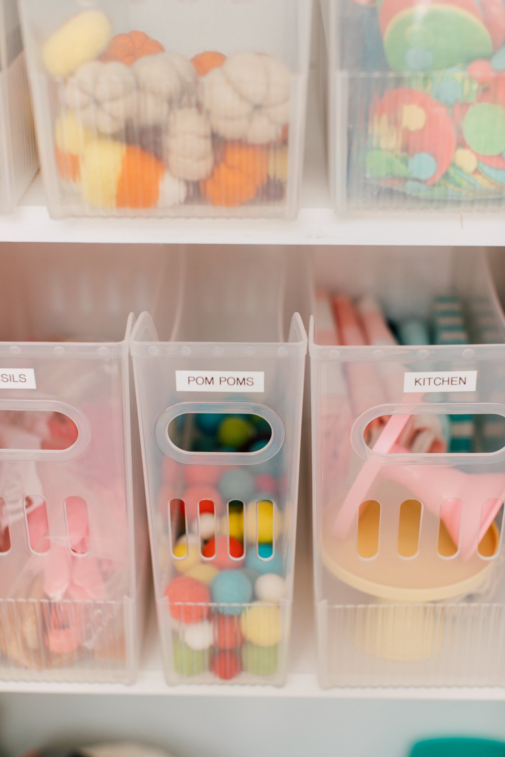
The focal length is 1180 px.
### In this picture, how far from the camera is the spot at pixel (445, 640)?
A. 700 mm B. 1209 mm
A. 700 mm

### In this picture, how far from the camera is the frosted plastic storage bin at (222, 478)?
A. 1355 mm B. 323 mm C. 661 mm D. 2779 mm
C. 661 mm

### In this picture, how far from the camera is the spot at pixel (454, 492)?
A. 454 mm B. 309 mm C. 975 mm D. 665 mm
D. 665 mm

